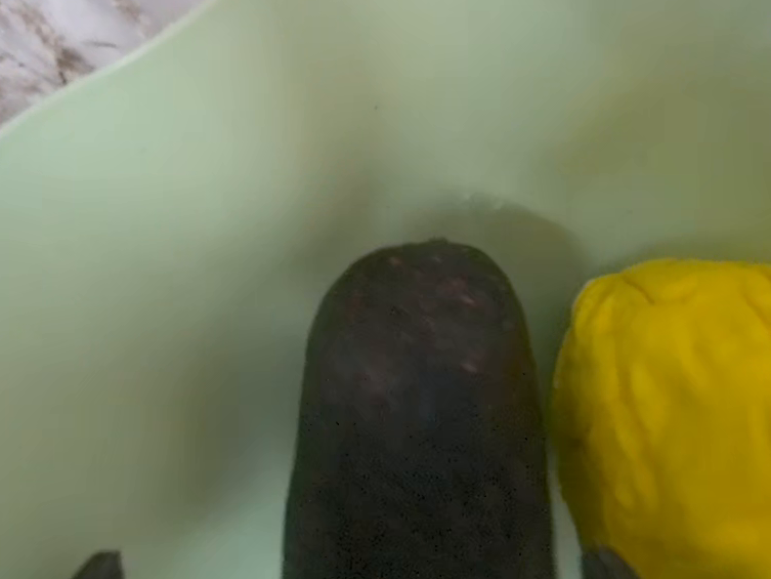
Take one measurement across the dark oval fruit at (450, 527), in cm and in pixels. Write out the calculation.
True size ≈ 4.0 cm
Opposite edges: (286, 527), (551, 527)
Size in pixels = 551 - 286 = 265 px
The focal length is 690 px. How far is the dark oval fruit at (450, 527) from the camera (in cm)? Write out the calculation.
Depth = focal length · true size / size in pixels = 690 · 4.0 / 265 = 10.4 cm
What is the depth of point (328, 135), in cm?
10.4
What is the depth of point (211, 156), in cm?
9.1
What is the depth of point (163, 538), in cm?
12.1
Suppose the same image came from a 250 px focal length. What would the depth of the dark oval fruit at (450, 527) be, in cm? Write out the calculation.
Depth = focal length · true size / size in pixels = 250 · 4.0 / 265 = 3.8 cm
